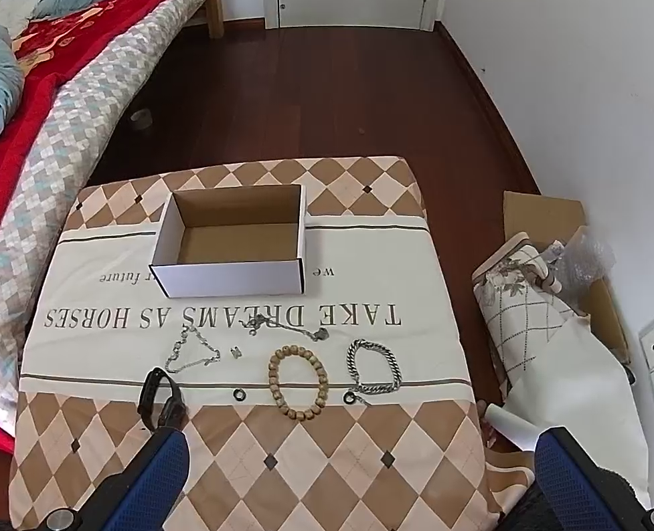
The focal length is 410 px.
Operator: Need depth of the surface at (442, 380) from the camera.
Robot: 43.8 cm
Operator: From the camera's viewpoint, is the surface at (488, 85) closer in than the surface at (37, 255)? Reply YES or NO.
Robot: NO
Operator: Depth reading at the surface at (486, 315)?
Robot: 81.8 cm
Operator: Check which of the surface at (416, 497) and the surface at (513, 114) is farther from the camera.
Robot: The surface at (513, 114)
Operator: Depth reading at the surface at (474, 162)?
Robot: 136.2 cm
